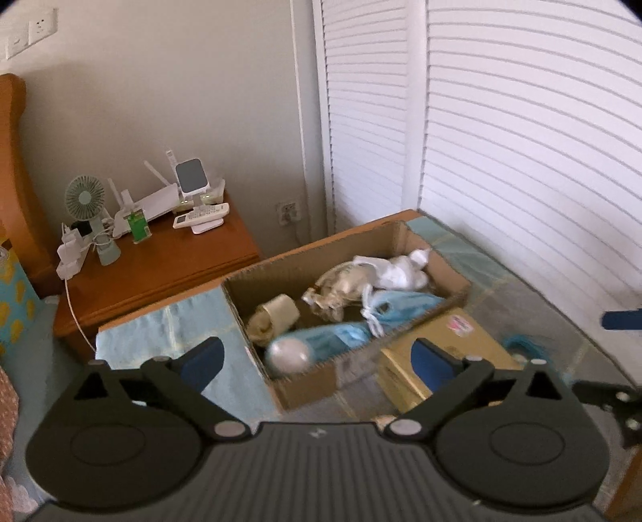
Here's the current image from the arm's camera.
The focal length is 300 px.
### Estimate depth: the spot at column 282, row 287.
13.3 inches.

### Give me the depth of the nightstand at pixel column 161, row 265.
21.5 inches.

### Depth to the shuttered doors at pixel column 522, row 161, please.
12.4 inches.

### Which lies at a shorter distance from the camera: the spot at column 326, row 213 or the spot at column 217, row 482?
The spot at column 217, row 482.

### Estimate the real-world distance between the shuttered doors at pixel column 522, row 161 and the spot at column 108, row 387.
17.8 inches.

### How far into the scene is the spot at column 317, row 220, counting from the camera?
42.1 inches.

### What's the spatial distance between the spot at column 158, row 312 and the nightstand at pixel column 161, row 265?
8.4 inches.

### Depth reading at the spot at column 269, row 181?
36.5 inches.

